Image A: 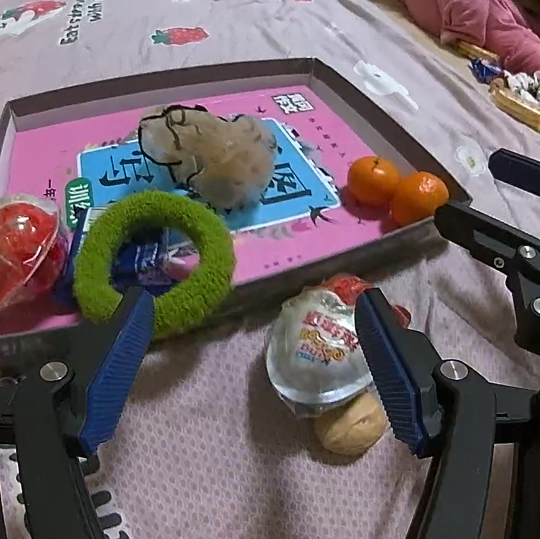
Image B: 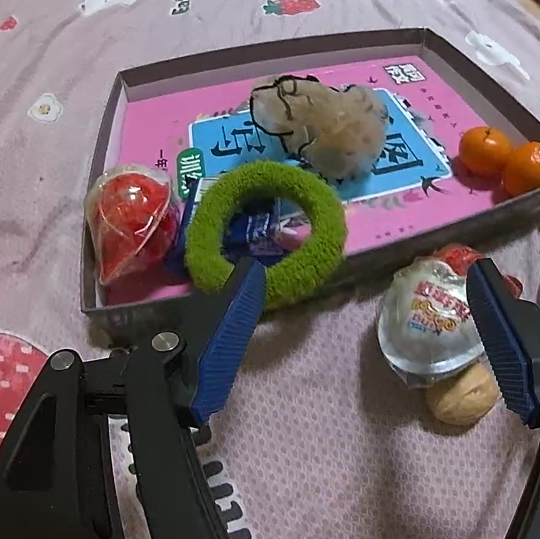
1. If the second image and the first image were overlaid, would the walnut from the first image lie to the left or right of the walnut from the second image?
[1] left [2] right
[1]
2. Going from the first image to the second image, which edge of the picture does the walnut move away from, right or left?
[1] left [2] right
[1]
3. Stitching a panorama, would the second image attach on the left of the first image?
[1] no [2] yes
[2]
